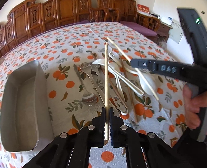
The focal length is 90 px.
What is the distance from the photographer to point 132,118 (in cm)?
15.6

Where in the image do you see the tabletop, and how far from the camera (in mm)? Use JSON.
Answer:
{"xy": [136, 33], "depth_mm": 469}

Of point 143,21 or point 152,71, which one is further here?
point 143,21

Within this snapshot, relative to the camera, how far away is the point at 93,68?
0.697 feet

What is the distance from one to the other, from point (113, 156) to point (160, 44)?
71.55 inches

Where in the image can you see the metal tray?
[21, 99]

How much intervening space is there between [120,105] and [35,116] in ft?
0.50

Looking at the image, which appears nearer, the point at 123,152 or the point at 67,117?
the point at 123,152

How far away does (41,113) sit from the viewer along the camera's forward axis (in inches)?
4.50

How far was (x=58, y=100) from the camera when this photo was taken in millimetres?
171

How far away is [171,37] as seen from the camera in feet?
3.75

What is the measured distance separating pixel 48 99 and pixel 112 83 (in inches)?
5.91

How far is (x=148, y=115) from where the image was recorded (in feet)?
0.52

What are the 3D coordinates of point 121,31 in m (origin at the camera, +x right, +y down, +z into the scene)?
(0.100, -0.308, 0.450)

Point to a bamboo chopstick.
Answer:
(106, 76)

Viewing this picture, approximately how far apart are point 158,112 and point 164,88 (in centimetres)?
8.3

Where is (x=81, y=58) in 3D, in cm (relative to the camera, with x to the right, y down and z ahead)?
(-6.9, -7.7, 25.9)

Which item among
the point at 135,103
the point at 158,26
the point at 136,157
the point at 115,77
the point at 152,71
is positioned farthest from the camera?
the point at 158,26

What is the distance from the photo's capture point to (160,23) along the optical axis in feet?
2.68

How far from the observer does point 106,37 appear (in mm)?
370
